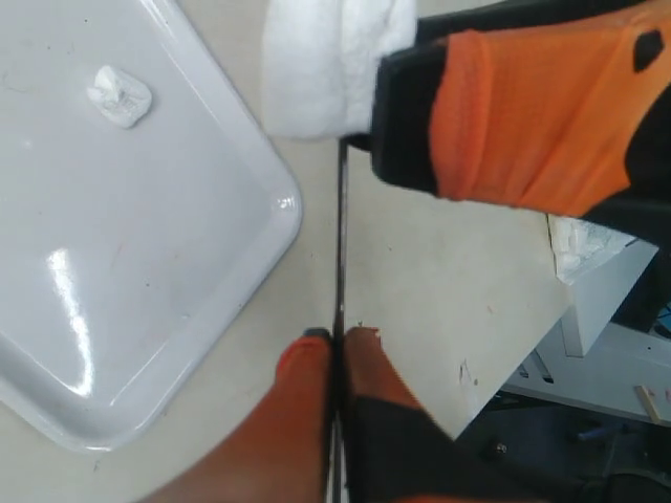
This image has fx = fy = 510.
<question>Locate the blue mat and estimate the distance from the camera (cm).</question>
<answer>Blue mat not visible</answer>
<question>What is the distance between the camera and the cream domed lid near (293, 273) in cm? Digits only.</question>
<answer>Cream domed lid not visible</answer>
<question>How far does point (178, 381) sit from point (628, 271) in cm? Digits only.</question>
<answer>99.3</answer>
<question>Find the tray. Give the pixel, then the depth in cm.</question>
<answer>(126, 262), 26.6 cm</answer>
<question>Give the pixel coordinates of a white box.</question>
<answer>(592, 283)</answer>
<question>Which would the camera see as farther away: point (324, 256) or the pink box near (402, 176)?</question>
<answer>No pink box visible</answer>
